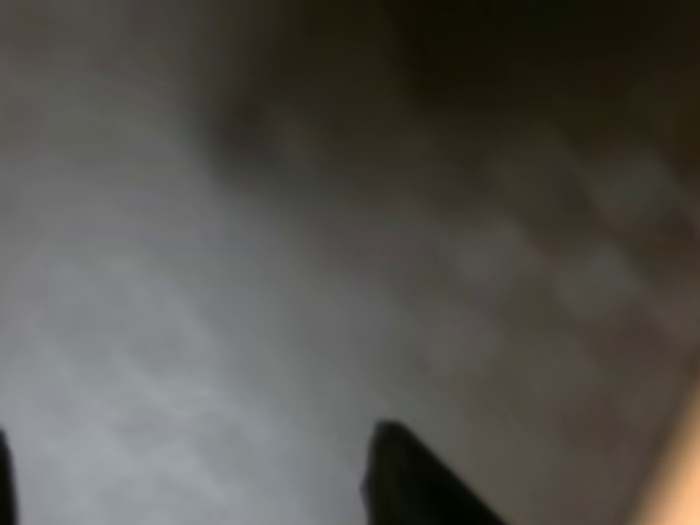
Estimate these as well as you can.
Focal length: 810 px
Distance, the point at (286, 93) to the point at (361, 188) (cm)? 2.2 cm.
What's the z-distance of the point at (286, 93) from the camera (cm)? 14.0 cm.
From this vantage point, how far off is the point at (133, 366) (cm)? 15.6 cm.
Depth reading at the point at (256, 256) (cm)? 14.9 cm.
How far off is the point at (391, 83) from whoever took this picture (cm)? 14.0 cm.
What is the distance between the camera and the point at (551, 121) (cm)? 14.4 cm.
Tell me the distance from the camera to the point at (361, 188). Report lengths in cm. 14.6 cm.
